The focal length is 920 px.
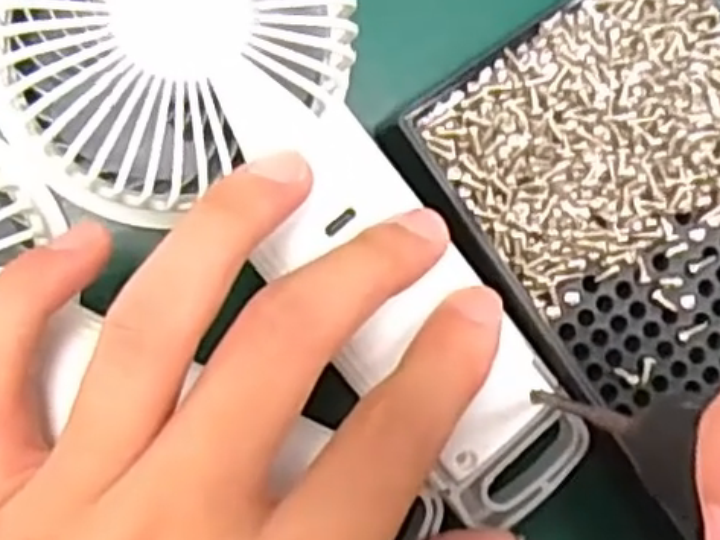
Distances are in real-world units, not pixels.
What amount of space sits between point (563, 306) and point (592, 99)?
5.2cm

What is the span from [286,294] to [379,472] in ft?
0.12

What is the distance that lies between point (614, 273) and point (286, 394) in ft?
0.34

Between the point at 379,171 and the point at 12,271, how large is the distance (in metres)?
0.09

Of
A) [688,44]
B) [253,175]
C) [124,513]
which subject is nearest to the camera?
[124,513]

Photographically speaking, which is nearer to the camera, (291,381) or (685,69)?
(291,381)

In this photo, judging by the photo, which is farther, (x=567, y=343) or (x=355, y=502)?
(x=567, y=343)

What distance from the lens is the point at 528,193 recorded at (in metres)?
0.23

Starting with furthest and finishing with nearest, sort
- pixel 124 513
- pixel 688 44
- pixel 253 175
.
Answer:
pixel 688 44 > pixel 253 175 > pixel 124 513

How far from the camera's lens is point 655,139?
9.11 inches

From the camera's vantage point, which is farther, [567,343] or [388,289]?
[567,343]

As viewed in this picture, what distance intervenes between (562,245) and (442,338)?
50 mm

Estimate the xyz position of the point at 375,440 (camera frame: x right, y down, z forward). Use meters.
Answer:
(0.003, 0.031, 0.176)

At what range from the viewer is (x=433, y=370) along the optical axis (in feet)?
0.63

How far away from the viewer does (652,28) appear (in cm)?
22.8

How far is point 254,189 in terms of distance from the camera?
0.594 ft

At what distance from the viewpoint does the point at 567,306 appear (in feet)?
0.77

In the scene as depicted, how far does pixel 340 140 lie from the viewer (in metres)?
0.21

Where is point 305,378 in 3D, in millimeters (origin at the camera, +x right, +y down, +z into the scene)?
(-10, 20, 173)

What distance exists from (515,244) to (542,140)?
26 millimetres

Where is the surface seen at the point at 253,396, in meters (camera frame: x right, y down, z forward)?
(-0.019, 0.022, 0.166)

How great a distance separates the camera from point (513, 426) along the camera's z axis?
22.0 centimetres

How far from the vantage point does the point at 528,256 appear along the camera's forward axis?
22.9cm
